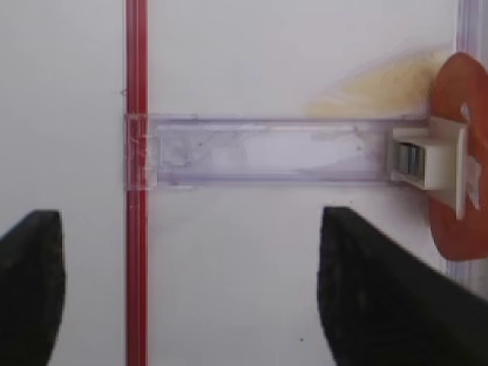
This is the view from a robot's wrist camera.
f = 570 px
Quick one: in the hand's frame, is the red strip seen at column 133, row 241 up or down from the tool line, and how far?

down 100 mm

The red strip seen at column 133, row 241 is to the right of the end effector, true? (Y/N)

N

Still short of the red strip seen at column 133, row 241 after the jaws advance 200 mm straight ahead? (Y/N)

N

